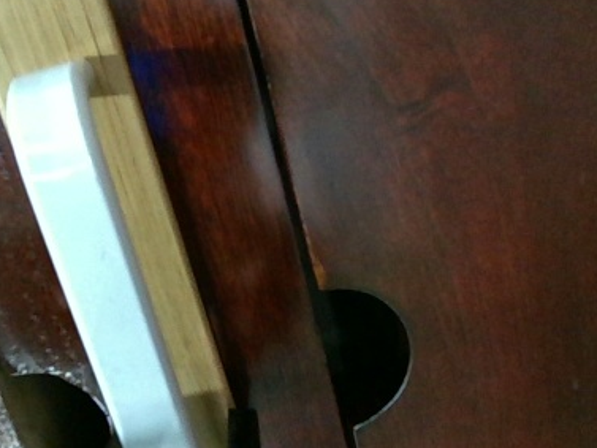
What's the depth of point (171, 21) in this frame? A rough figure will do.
13 centimetres

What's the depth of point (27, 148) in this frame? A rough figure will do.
10 centimetres

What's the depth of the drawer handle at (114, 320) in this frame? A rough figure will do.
11 centimetres

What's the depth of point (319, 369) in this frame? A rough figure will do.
16 centimetres

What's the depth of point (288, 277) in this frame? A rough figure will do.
15 centimetres

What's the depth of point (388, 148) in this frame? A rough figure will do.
15 centimetres

